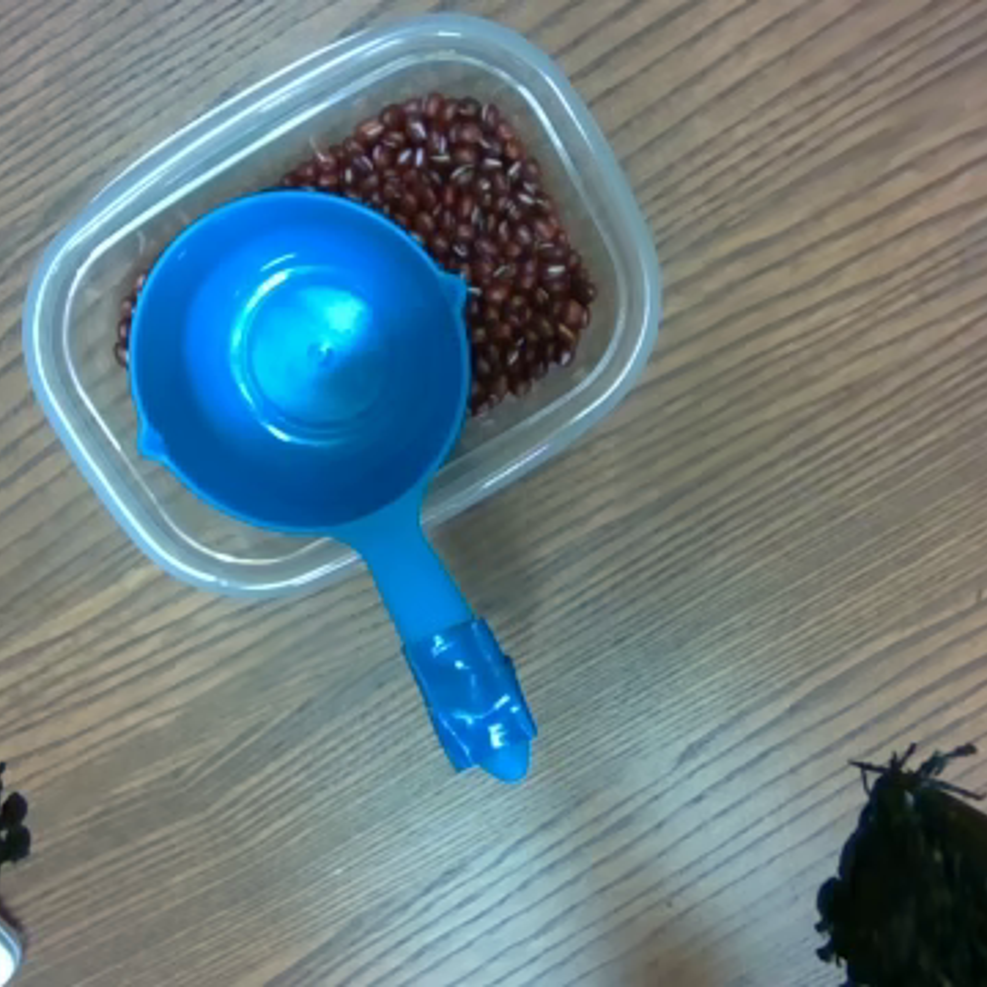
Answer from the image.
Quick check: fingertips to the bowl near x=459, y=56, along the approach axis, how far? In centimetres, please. Approx. 17.3 cm.
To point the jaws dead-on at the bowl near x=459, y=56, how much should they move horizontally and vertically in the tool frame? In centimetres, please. Right 0.6 cm / up 7.8 cm.
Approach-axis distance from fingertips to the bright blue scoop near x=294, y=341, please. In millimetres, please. Approx. 190 mm.
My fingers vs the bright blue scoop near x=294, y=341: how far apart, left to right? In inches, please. Left 1.7 in.
